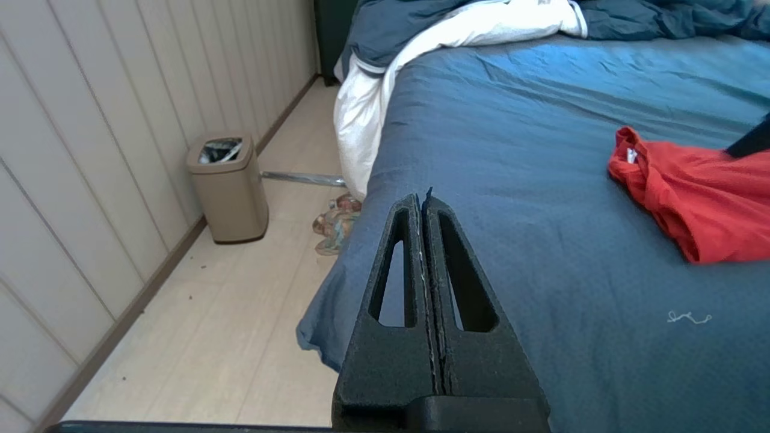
**If someone blew on the tan bin @ column 228, row 181 from the side facing the middle of the photo, which way would it drift in the image, left or right?**
left

**Seen through the back of a slide of this image, which side holds the tan bin @ column 228, row 181, left or right?**
right

